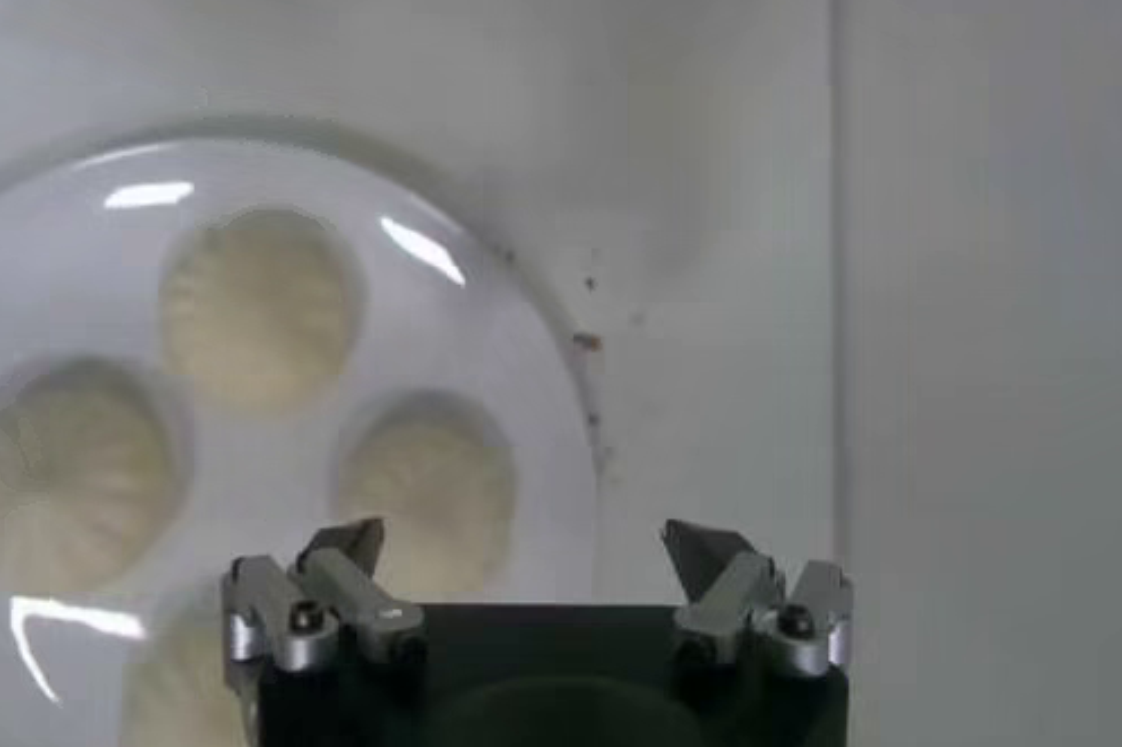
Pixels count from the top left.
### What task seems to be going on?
Handling food with a gripper

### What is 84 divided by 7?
84 divided by 7 is 12.

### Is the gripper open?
Yes, its two fingers are spread apart.

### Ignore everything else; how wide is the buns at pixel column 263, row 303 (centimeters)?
7.9

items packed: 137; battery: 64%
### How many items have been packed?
137 items

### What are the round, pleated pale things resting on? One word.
Plate

